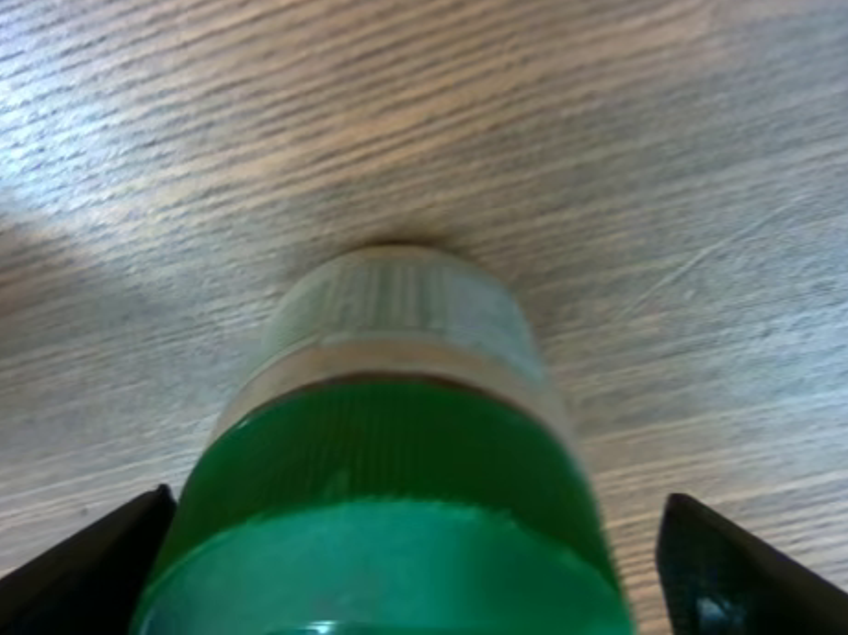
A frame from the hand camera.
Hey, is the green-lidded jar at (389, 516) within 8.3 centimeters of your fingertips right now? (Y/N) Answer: Y
